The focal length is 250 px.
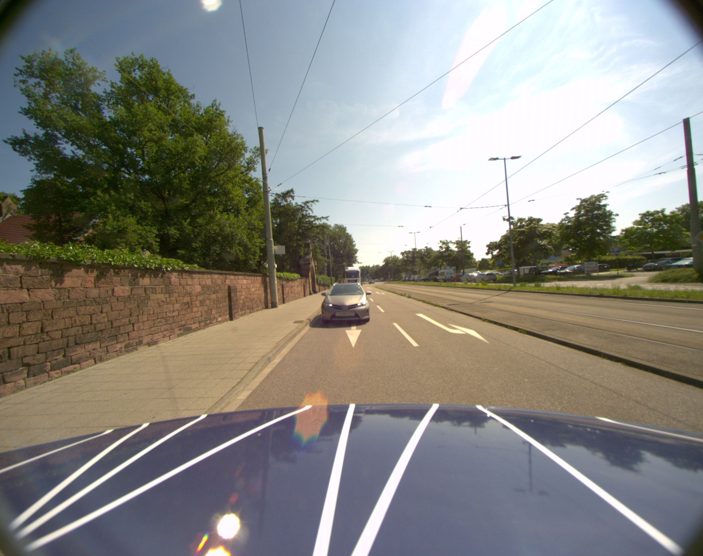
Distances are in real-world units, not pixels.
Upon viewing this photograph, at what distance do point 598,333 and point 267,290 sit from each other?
1374 cm

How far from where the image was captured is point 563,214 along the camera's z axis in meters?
30.5

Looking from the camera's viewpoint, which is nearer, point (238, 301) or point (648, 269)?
point (238, 301)

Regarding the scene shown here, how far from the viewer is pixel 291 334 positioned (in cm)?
746

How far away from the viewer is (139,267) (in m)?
5.84

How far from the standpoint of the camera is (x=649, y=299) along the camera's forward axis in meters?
9.50

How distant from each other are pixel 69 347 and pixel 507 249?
39847mm

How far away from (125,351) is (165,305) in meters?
1.51

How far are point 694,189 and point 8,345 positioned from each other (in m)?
30.2

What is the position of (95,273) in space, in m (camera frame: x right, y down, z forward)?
(-4.92, -0.15, 4.72)

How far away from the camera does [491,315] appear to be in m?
9.77

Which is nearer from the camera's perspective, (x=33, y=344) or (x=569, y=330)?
(x=33, y=344)

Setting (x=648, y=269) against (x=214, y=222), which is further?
(x=648, y=269)

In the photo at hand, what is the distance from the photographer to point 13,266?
359 cm

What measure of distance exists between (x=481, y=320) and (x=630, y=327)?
3549mm

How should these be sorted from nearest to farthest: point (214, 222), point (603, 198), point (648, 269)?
point (214, 222)
point (603, 198)
point (648, 269)

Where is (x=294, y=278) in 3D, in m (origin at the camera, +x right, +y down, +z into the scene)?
(-4.71, -0.15, 19.84)

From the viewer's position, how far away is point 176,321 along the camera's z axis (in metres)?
6.99

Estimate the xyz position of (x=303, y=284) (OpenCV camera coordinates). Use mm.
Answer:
(-4797, 342, 24124)

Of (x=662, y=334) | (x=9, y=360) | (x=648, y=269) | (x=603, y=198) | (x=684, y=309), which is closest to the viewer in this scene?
(x=9, y=360)

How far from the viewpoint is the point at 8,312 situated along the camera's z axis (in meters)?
3.63

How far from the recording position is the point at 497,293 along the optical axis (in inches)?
721

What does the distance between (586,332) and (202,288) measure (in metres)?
11.3
